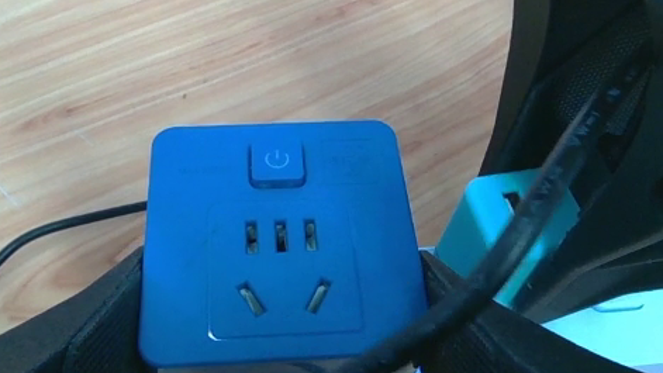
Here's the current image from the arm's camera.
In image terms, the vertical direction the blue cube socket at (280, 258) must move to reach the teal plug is up.
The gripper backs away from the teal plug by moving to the left.
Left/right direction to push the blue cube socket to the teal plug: right.
